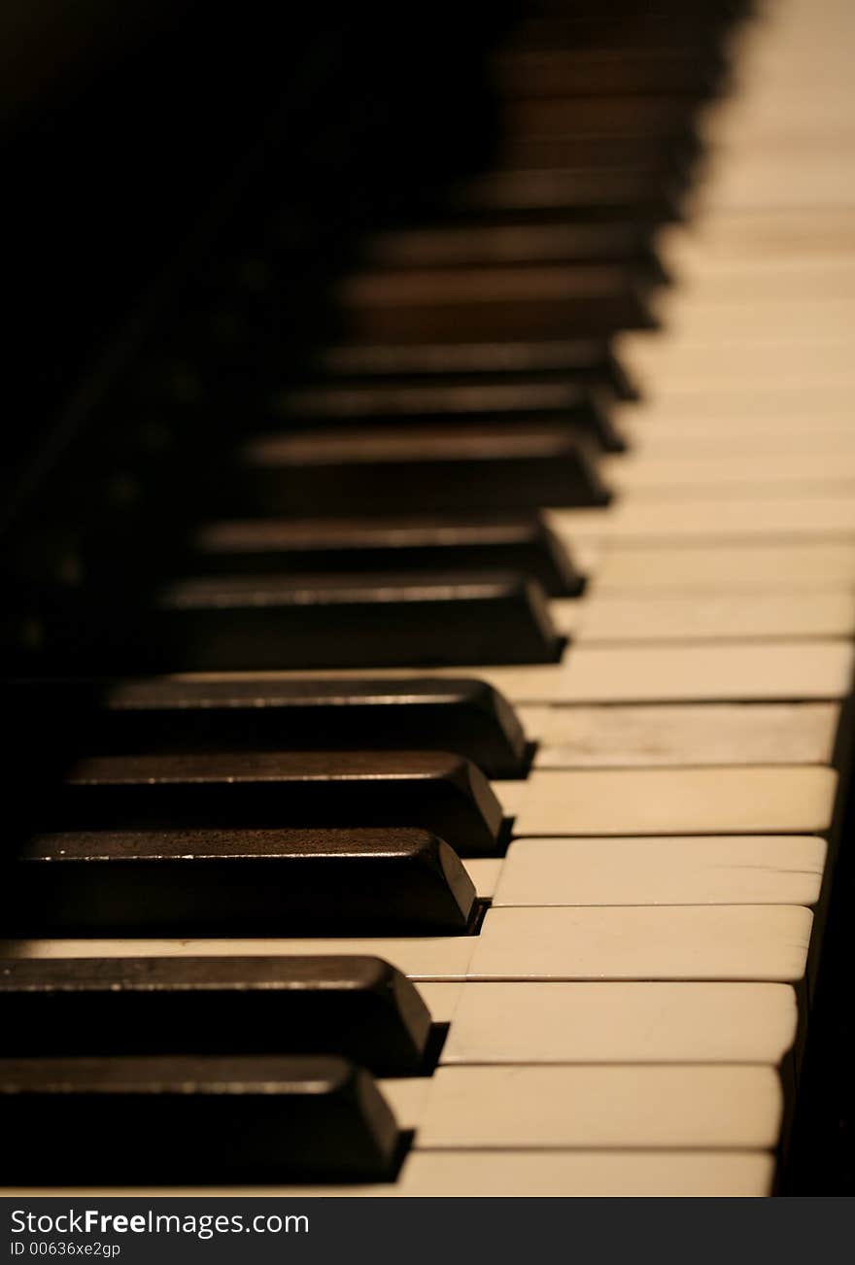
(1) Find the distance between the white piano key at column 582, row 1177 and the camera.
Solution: 33.5 centimetres
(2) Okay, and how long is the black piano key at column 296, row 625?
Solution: 9.3 centimetres
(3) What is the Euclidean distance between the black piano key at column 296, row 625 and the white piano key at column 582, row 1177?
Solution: 15.7 centimetres
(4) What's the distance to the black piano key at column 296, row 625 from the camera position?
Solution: 46.8 centimetres
